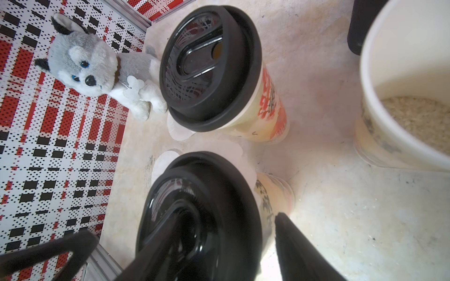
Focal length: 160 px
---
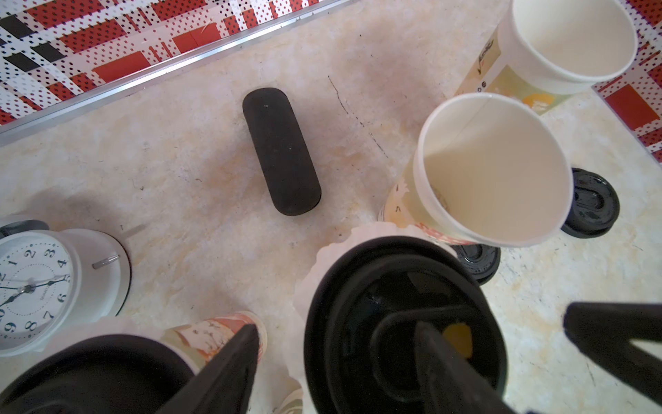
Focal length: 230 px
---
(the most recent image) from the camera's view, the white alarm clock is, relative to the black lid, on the left.
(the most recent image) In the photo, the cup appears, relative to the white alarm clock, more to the right.
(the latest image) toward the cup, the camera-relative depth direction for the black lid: closer
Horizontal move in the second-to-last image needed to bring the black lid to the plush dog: left.
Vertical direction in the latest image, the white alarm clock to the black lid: up.
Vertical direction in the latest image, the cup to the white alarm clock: down.
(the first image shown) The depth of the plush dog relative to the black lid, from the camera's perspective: farther.
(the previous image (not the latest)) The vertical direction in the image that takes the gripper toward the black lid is up.
